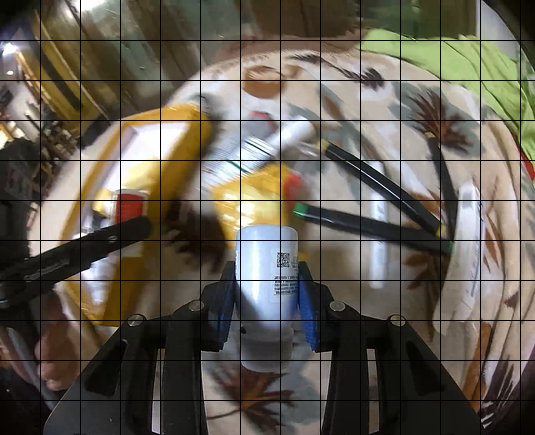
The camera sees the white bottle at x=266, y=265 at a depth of 9.9cm.
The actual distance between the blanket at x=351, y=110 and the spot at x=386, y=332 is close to 23.2cm.
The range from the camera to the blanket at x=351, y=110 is 20.6cm.
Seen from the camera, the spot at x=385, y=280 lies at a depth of 14.8cm.
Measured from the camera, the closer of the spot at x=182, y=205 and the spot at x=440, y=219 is the spot at x=440, y=219.
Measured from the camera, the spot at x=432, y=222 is 13.4cm away.
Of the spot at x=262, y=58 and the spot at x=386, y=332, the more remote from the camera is the spot at x=262, y=58.
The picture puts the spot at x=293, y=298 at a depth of 9.8cm.
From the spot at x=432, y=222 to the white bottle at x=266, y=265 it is 14.8cm.
